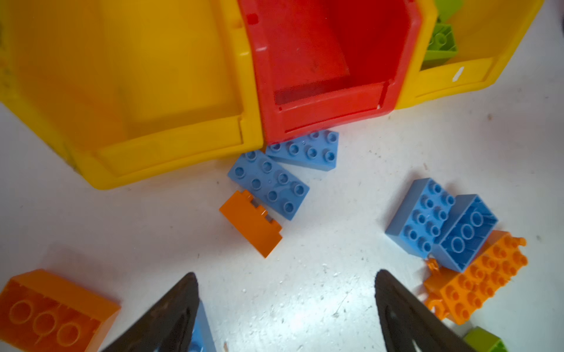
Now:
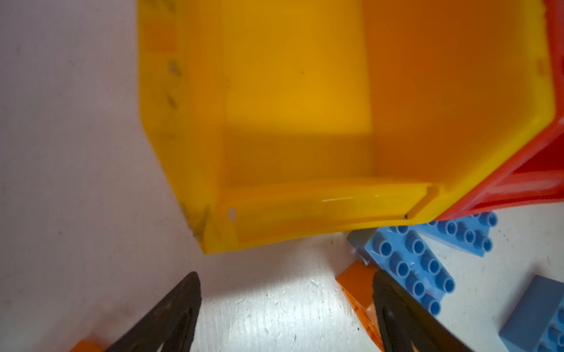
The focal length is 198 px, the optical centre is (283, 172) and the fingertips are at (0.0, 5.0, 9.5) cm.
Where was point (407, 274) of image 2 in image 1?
[260, 186]
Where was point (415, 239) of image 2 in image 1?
[264, 161]
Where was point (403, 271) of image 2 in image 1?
[258, 185]
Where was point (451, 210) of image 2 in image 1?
[265, 130]
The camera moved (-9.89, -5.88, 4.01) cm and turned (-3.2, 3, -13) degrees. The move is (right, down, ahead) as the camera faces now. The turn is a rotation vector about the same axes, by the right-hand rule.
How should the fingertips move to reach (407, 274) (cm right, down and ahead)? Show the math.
Same point in image 1: (260, 186)
Lens distortion: small
With the camera's turn undone = (260, 186) rotated by (3.2, -3, 13) degrees = (248, 168)
Disparity in x = 248 - 407 = -159 px
Pixels from centre = 248 - 283 = -35 px
Depth = (focal length * move right - pixels from centre * move ahead) / disparity = (198 * (-9.89) - (-35) * 4.01) / (-159) = (-1958.22 - (-140.35)) / (-159) = -1817.87 / (-159) = 11.4 cm
Right of the camera ≈ 7.2 cm
Down from the camera ≈ 5.5 cm
Offset = (right, down, depth) - fingertips = (7.2, 5.5, 11.4) - (0.0, 5.0, 9.5) = (7.2, 0.5, 1.9) cm
Between the fingers? no
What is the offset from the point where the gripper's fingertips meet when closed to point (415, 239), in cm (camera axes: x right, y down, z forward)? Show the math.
Same point in image 1: (264, 161)
Lens distortion: small
With the camera's turn undone = (264, 161) rotated by (3.2, -3, 13) degrees = (258, 145)
Disparity in x = 258 - 415 = -157 px
Pixels from centre = 258 - 283 = -25 px
Depth = (focal length * move right - pixels from centre * move ahead) / disparity = (198 * (-9.89) - (-25) * 4.01) / (-157) = (-1958.22 - (-100.25)) / (-157) = -1857.97 / (-157) = 11.8 cm
Right of the camera ≈ 7.9 cm
Down from the camera ≈ 3.8 cm
Offset = (right, down, depth) - fingertips = (7.9, 3.8, 11.8) - (0.0, 5.0, 9.5) = (7.9, -1.2, 2.3) cm
Between the fingers? no
